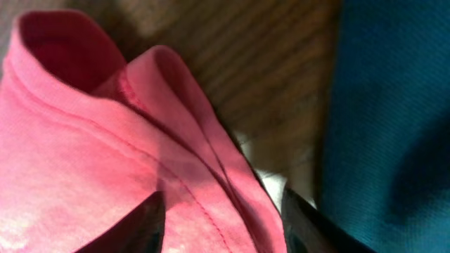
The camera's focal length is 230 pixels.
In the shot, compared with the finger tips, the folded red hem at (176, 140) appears higher.
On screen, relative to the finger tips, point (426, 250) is lower.
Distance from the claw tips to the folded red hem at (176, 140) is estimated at 3.5 centimeters.
